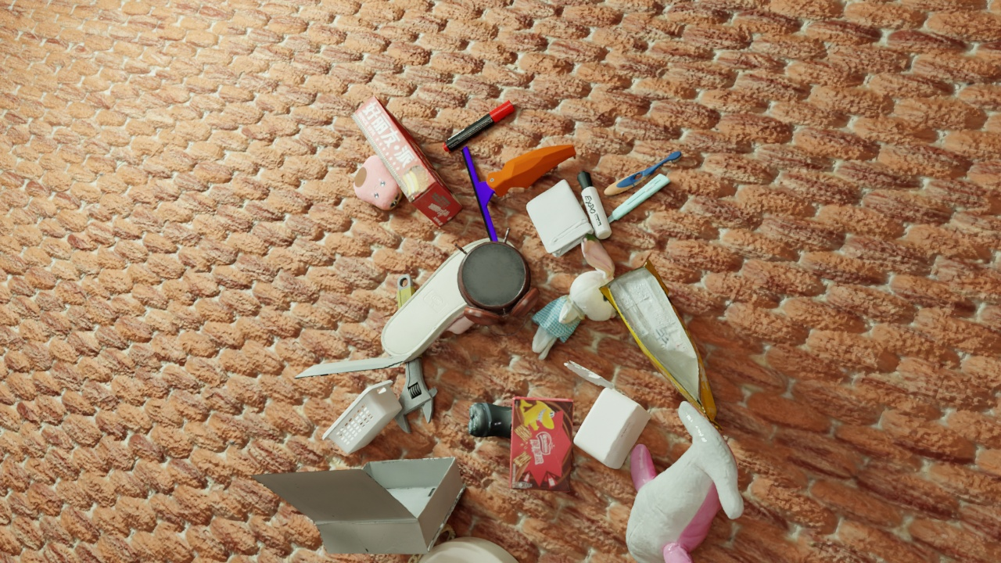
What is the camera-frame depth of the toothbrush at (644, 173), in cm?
115.0
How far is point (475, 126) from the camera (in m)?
1.280
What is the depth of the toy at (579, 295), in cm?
108.6
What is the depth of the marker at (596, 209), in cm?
115.6
